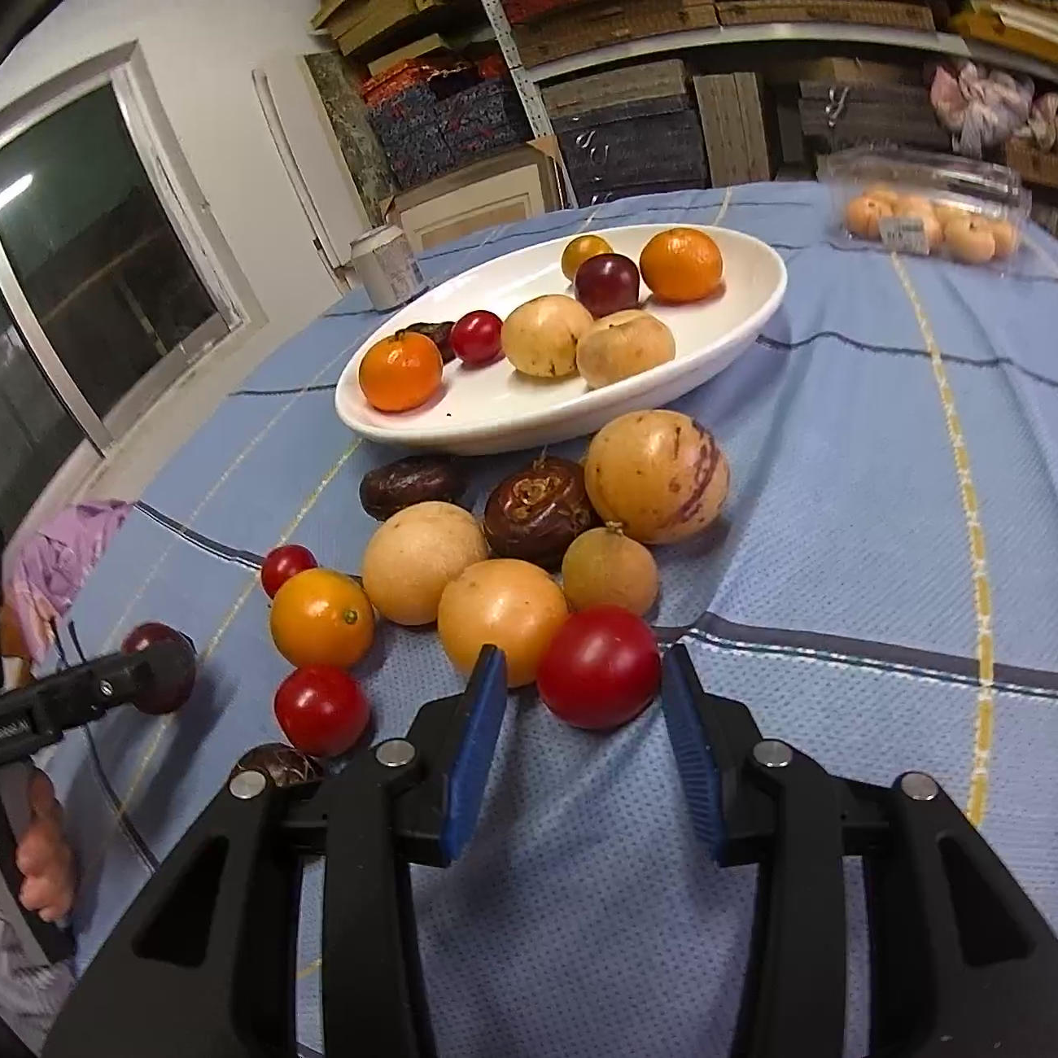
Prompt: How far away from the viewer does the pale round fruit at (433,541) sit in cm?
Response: It's about 15.9cm away.

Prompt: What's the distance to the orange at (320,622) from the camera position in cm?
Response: Its depth is about 14.6cm.

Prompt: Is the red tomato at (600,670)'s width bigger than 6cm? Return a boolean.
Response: false

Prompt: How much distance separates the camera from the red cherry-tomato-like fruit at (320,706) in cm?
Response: The depth is 13.0cm.

